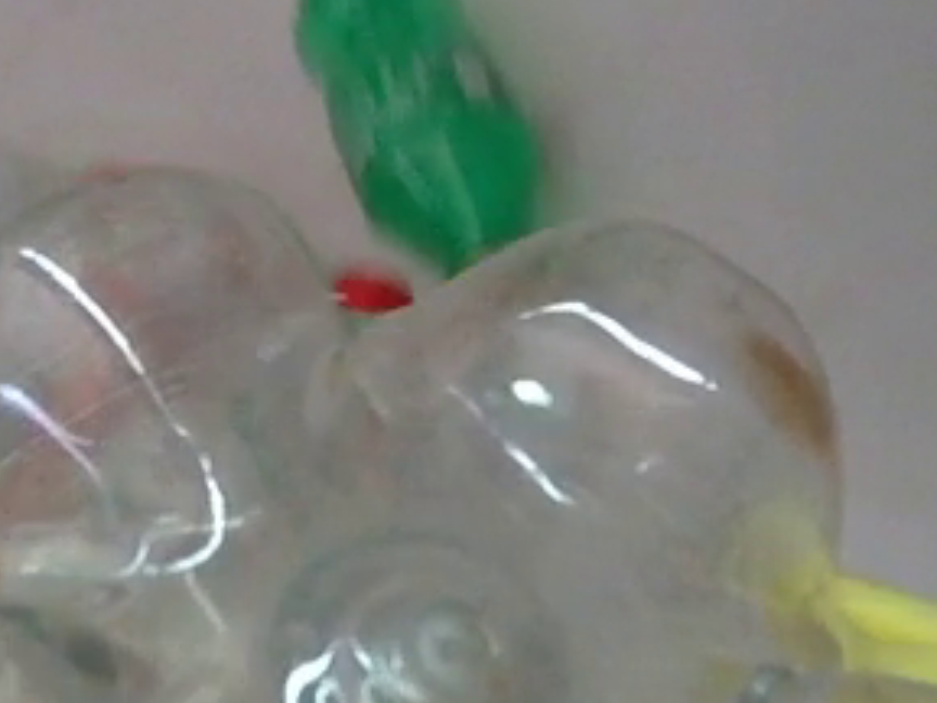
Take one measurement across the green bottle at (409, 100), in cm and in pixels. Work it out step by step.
Actual span ≈ 5.7 cm
Opposite edges: (336, 140), (491, 56)
Span in the image = √((491 − 336)² + (140 − 56)²) = 176 px
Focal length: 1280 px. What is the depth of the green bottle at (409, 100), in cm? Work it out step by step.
Depth = focal length × actual span ÷ span in the image = 1280 × 5.7 ÷ 176 = 41.5 cm
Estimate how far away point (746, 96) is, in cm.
41.0
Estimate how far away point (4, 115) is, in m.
0.603
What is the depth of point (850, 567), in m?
0.333
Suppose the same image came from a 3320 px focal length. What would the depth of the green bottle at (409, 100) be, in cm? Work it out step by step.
Depth = focal length × actual span ÷ span in the image = 3320 × 5.7 ÷ 176 = 107.5 cm
